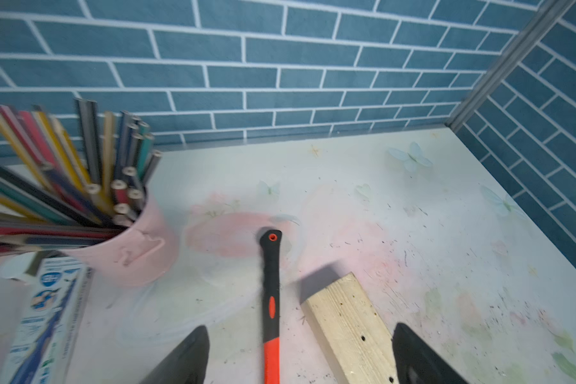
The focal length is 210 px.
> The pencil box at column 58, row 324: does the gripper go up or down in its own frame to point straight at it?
down
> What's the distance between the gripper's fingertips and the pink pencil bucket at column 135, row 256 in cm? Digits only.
22.2
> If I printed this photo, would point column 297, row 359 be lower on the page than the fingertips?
yes
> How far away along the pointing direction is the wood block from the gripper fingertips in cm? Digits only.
11.1
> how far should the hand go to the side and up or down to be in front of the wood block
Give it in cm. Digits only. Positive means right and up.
(6.4, -16.4)
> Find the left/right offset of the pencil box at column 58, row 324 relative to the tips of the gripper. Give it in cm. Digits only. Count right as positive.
-26.2
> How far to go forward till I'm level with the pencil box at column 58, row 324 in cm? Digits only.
9.1
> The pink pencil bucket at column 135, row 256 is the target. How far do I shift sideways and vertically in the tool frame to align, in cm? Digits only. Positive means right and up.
(-17.6, -6.1)
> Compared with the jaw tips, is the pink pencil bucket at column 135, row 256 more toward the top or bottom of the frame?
top
